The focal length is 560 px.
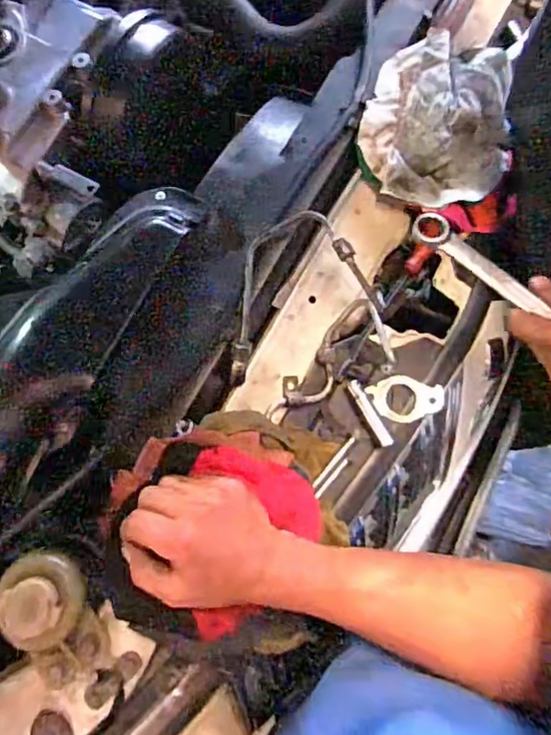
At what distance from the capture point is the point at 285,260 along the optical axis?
533 millimetres

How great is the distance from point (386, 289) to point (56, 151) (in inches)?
14.35

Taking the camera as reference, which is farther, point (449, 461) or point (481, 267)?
point (449, 461)

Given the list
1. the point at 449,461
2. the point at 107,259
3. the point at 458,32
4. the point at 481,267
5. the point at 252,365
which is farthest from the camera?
the point at 449,461

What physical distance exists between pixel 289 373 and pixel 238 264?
0.115m

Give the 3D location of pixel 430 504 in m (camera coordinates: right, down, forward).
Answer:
(0.177, 0.150, 0.710)

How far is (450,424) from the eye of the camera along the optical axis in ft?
2.148

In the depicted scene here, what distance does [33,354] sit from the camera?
0.478 meters

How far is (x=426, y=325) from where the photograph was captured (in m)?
0.588

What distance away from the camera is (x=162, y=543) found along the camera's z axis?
455 mm

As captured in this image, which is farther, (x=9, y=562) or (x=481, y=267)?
(x=9, y=562)

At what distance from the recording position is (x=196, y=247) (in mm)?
496

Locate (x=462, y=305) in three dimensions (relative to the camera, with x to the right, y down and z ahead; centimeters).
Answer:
(18.5, -6.8, 57.7)

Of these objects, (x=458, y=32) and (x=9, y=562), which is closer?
(x=9, y=562)

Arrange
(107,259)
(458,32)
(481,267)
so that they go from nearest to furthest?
(481,267), (107,259), (458,32)

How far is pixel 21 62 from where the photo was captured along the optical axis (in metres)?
0.509

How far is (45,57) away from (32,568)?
48.6 cm

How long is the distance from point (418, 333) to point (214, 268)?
8.52 inches

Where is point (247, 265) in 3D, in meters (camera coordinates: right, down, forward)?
(-0.026, -0.095, 0.496)

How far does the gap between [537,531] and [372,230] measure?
1.072m

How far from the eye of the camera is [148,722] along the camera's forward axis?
517 mm

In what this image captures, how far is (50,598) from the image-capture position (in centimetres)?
46.4

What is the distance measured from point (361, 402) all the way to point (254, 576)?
0.614ft
